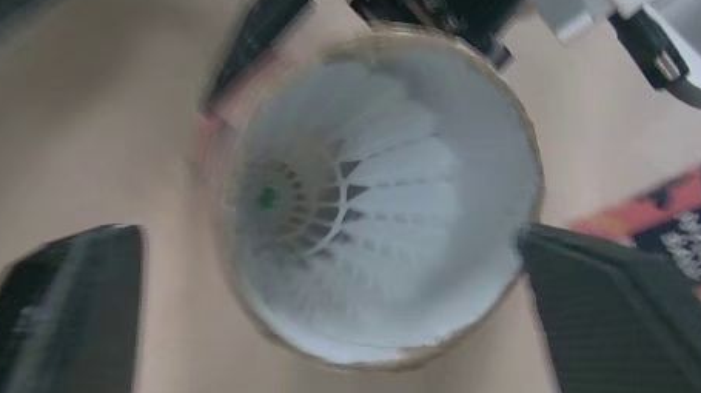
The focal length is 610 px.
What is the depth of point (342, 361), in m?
0.128
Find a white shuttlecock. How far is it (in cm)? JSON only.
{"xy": [421, 141], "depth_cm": 14.8}
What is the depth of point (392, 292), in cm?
14.6
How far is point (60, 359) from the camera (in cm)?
6.1
